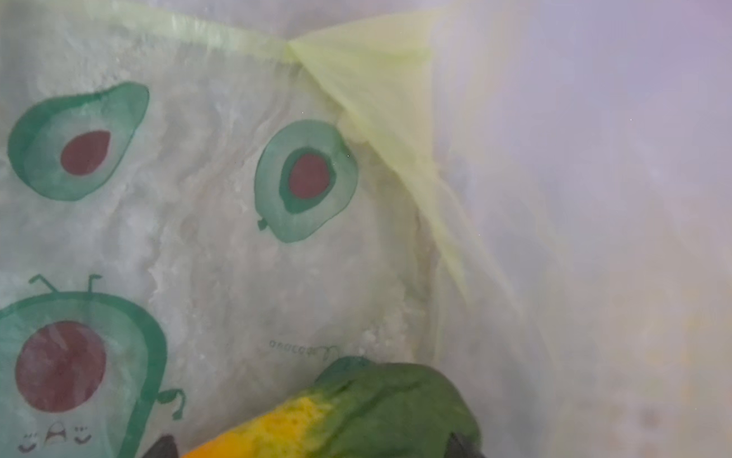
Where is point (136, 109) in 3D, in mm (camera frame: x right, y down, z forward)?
(-93, -45, 141)

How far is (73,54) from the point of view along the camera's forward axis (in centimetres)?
13.3

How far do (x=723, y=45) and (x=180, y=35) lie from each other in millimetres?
429

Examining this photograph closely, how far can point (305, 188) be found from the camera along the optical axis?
0.169 m

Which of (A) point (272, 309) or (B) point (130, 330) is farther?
(A) point (272, 309)

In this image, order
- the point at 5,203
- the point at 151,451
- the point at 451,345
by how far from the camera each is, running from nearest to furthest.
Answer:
the point at 151,451
the point at 5,203
the point at 451,345

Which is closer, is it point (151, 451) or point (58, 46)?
point (151, 451)

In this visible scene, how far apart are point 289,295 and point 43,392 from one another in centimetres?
9.3

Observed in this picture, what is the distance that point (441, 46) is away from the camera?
223mm

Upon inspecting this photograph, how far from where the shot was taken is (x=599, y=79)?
11.13 inches

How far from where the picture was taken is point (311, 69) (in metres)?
0.181

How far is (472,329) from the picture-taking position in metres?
0.199

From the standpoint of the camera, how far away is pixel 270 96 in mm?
169

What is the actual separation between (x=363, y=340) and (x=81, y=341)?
112 millimetres

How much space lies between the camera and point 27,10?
0.128 m

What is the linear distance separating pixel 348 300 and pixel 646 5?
327 mm

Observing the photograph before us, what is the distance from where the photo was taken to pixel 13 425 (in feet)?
0.350

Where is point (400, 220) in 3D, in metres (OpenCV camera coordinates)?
(0.015, -0.004, 0.190)

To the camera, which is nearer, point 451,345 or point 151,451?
point 151,451

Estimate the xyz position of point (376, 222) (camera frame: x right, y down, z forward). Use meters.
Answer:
(0.004, -0.003, 0.184)

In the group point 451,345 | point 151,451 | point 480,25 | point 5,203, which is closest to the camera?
point 151,451

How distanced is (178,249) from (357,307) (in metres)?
0.081

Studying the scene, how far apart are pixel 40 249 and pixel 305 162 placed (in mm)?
108
